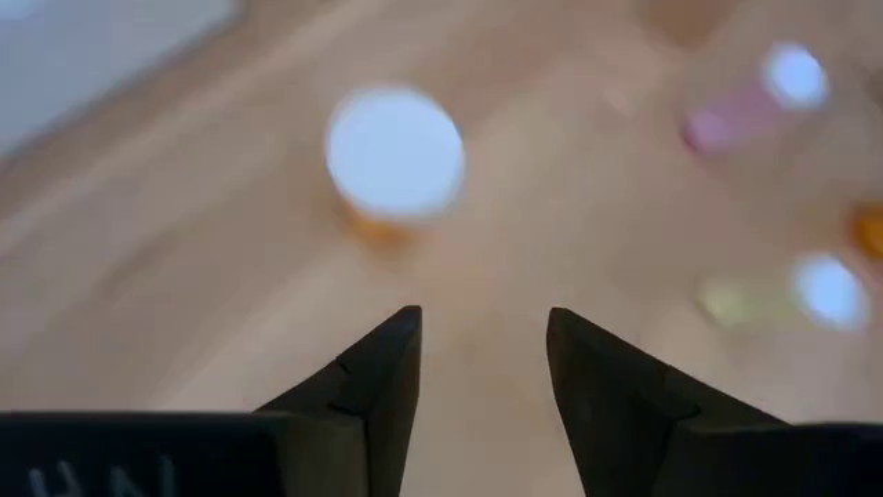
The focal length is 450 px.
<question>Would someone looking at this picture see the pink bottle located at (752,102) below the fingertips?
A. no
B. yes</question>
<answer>A</answer>
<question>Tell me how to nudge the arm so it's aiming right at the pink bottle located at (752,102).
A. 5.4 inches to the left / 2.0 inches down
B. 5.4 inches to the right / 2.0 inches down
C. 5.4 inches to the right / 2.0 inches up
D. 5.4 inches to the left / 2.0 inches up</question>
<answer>C</answer>
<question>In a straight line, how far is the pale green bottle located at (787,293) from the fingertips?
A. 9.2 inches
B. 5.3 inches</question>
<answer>A</answer>
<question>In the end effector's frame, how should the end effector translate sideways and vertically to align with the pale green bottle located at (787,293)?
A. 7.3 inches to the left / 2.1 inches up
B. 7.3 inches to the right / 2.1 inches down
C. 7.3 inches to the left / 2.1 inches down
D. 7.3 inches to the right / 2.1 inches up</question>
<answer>B</answer>
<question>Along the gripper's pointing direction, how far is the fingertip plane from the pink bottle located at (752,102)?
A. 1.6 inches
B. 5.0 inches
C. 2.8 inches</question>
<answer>B</answer>
